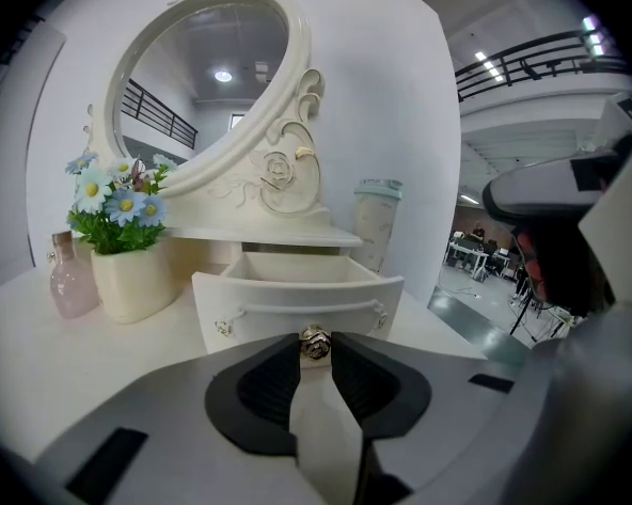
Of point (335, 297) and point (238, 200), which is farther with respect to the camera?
point (238, 200)

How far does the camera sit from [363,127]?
0.314 m

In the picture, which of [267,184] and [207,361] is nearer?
[207,361]

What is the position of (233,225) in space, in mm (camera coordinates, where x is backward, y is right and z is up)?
(-224, -124, 40)

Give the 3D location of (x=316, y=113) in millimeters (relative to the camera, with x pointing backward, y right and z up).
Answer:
(-286, 1, 301)

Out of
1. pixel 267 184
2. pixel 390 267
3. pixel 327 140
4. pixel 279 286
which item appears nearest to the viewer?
pixel 279 286

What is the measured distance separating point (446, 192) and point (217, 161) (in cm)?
61.5

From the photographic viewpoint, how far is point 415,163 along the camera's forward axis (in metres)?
0.363

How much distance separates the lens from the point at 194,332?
0.134m

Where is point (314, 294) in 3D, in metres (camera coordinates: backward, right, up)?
(-0.101, -0.001, -0.027)

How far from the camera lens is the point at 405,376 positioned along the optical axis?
1.92 inches

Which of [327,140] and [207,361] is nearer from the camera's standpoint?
[207,361]

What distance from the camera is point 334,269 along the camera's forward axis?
195 mm

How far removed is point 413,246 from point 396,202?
24.3cm

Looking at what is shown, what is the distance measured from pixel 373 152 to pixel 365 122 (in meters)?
0.075

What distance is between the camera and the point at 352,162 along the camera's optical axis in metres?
0.335

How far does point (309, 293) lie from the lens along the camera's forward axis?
0.101m

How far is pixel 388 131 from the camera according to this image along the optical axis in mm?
326

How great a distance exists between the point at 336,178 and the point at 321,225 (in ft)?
0.402

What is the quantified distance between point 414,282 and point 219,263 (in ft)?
1.805

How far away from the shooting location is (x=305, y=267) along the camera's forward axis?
18.8 cm

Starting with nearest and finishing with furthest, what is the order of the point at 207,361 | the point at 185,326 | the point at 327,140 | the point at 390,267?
the point at 207,361 < the point at 185,326 < the point at 327,140 < the point at 390,267

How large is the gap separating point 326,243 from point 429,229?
1.354 feet
